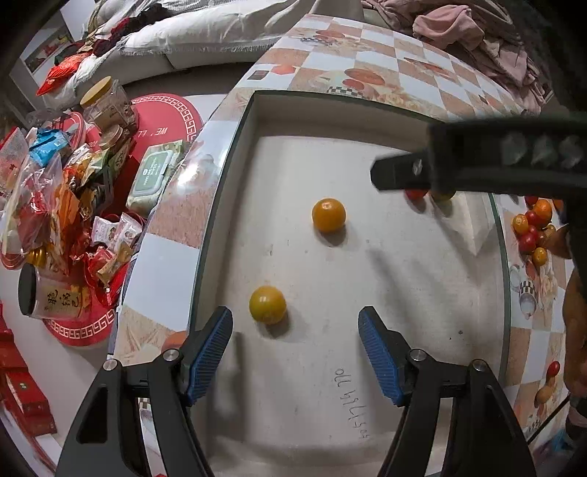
### narrower than 0.01 m, the yellow tomato? True or false?
false

### What's the as-the-crow-flies distance from the white tray @ (366, 397) to the yellow tomato @ (266, 304) (m)?
Close to 0.090 m.

